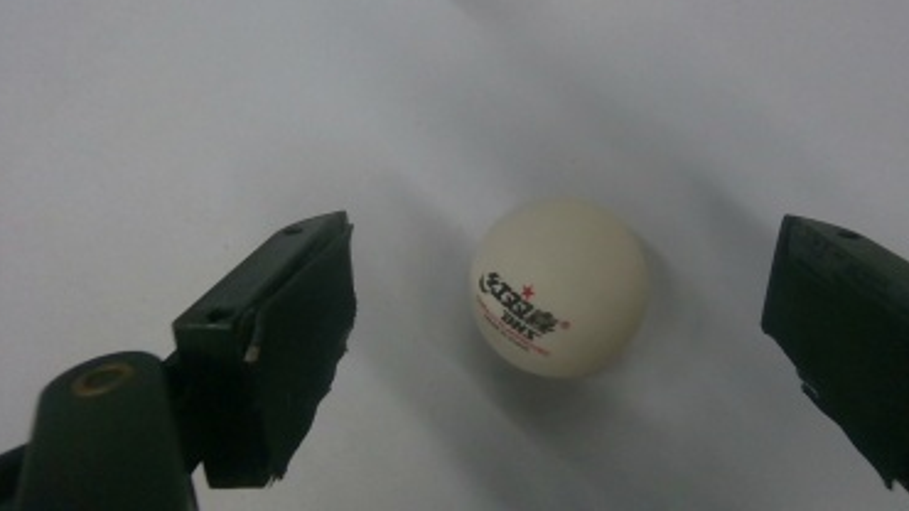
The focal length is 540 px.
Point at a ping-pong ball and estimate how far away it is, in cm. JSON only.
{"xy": [558, 271], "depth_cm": 10.6}
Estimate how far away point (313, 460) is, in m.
0.130
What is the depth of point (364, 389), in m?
0.135
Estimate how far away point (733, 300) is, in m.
0.142
